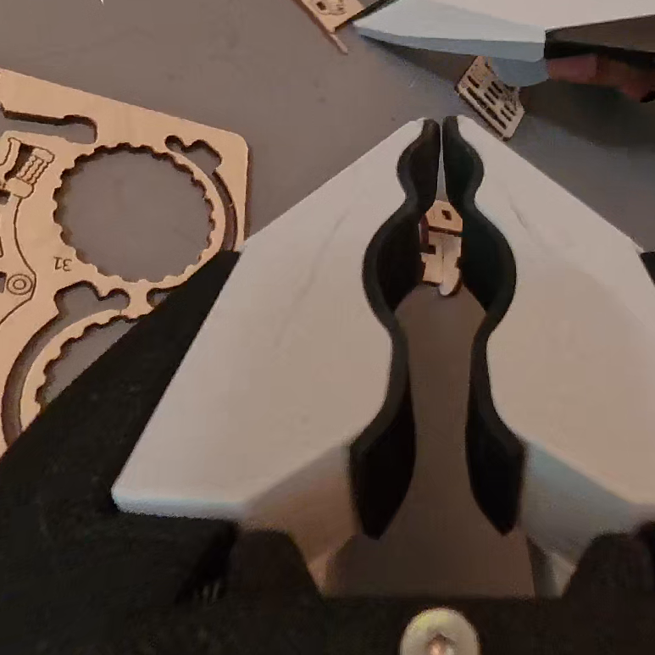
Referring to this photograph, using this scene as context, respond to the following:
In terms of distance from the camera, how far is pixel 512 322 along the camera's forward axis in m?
0.083

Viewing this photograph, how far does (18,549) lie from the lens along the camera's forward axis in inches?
2.82

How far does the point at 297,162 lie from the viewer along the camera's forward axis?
0.191m

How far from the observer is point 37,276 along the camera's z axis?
0.488ft

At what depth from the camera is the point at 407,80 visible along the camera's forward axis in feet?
0.732

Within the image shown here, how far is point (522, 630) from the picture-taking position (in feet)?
0.182

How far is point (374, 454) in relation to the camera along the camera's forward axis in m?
0.074

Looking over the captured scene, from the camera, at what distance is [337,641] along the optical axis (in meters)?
0.057
